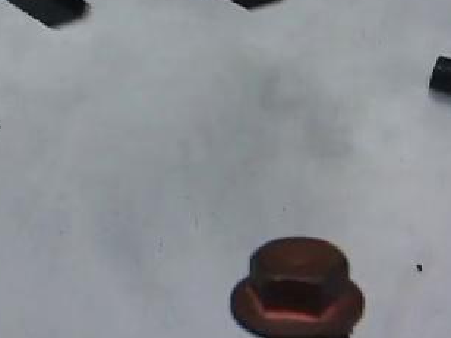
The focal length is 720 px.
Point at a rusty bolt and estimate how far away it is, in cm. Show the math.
Position in the image: (300, 293)
Edge pixels: (235, 288), (358, 288)
Size in pixels = 358 - 235 = 123 px
Physical size ≈ 1.8 cm
Depth = focal length · physical size / size in pixels = 720 · 1.8 / 123 = 10.5 cm
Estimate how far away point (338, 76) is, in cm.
40.2
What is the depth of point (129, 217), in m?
0.380
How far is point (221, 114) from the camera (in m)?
0.396
